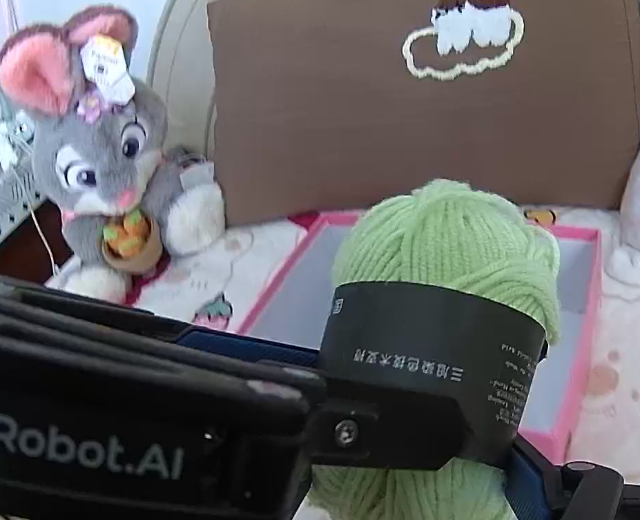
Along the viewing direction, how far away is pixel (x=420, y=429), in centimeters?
8.9 cm
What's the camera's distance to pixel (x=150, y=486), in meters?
0.051 m
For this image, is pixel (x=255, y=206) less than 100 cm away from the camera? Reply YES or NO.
YES
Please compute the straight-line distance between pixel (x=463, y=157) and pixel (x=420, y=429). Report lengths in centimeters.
49.7 cm
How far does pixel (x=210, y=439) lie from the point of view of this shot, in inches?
2.1 in
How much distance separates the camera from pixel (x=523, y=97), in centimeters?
47.6 cm
